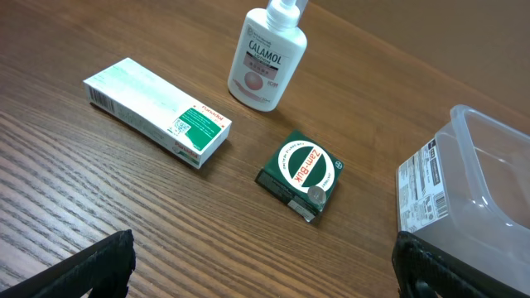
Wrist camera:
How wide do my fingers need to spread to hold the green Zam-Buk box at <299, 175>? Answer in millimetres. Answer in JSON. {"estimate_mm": 61}
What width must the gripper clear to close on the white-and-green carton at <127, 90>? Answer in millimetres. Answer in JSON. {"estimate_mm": 51}
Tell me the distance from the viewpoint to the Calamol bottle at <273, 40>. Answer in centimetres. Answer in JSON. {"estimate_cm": 23.9}
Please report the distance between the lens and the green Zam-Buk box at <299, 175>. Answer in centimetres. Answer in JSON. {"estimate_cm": 24.0}
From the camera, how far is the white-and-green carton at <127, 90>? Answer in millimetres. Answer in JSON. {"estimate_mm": 232}
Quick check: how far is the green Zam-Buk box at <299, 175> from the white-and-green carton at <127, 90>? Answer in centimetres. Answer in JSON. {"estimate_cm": 16.7}
